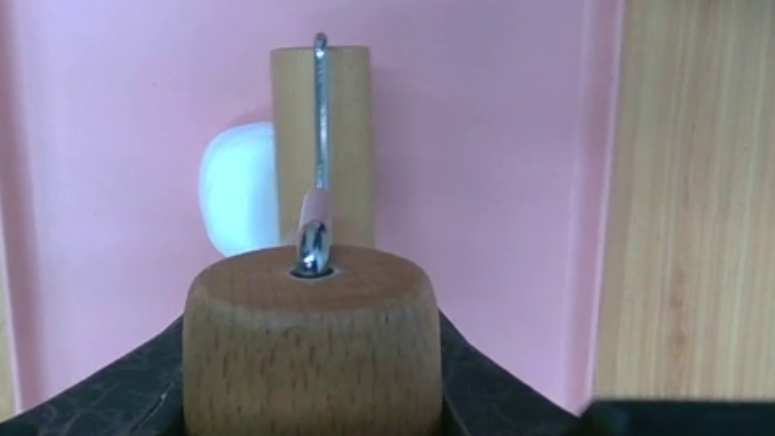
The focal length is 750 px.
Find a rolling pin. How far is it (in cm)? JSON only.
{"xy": [312, 363], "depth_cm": 8.0}
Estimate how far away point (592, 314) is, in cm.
31.0
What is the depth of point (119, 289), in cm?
27.6
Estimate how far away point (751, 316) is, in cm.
32.4
